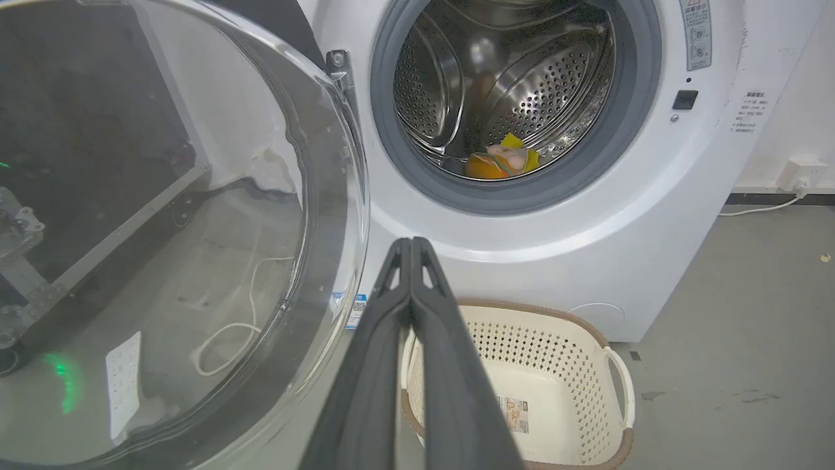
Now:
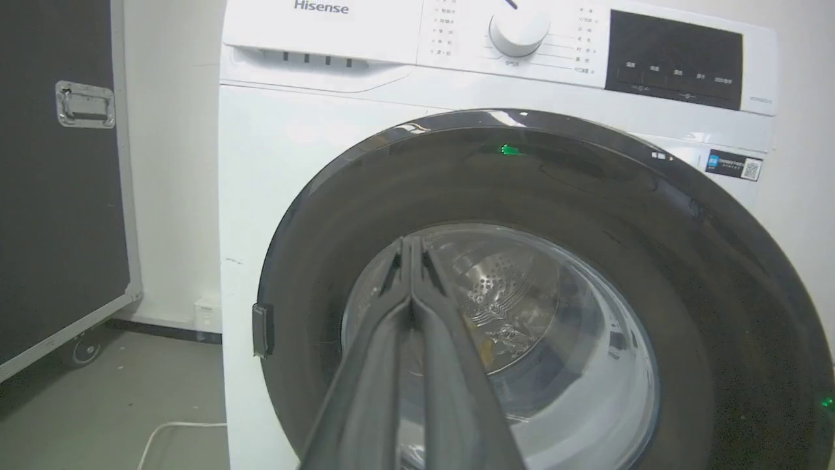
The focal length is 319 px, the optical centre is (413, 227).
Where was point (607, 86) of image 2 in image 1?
out of view
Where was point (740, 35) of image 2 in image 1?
out of view
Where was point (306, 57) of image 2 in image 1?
out of view
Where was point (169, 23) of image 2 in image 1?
out of view
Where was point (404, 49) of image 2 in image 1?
out of view
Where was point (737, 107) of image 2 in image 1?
out of view
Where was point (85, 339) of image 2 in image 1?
[178, 208]
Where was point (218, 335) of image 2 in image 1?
[285, 193]
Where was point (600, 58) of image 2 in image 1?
out of view
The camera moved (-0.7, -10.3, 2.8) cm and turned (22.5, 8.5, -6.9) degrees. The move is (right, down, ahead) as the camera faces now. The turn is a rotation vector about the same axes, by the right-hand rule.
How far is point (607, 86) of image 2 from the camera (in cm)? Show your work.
In image 1: out of view, so can't triangulate
Depth by eye ~ 32.0 cm
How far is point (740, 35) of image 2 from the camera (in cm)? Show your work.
In image 1: out of view, so can't triangulate
Depth by eye ~ 30.7 cm
